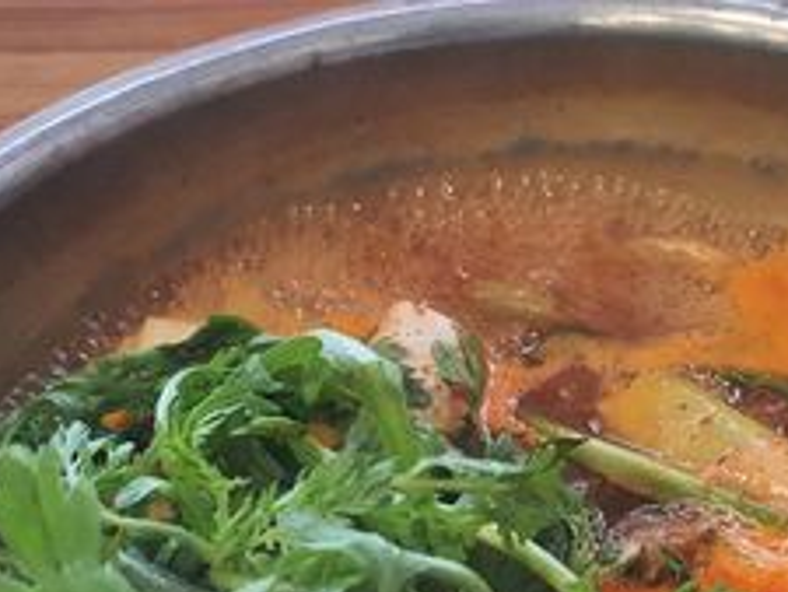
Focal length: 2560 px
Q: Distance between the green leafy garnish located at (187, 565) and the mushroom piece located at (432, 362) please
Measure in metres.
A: Somewhere around 0.074 m.
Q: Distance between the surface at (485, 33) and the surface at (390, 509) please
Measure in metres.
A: Somewhere around 0.145 m.
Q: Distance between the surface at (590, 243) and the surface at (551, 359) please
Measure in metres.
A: Somewhere around 0.035 m.
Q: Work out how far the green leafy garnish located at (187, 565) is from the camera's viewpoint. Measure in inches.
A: I'd say 14.5 in.
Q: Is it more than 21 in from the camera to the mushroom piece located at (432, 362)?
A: No
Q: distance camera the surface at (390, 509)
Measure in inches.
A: Depth: 14.4 in.
